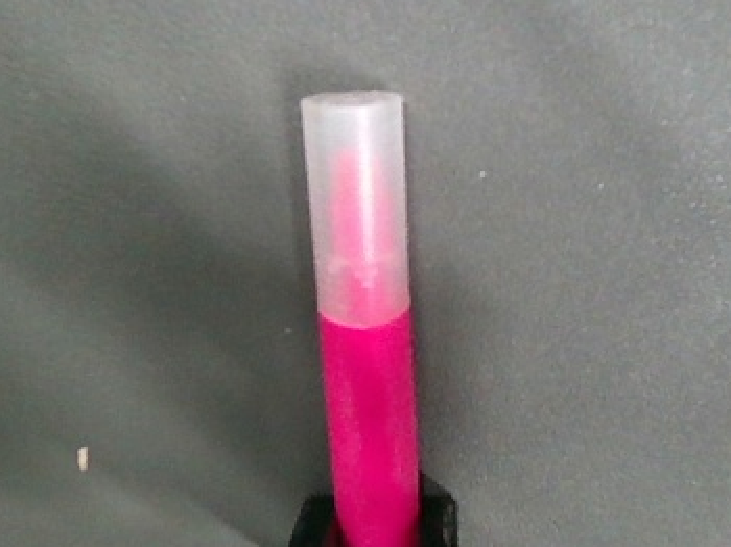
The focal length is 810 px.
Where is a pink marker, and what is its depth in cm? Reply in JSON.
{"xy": [354, 130], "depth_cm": 12.1}
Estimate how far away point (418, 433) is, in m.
0.154
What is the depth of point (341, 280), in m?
0.127
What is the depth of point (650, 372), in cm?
14.9
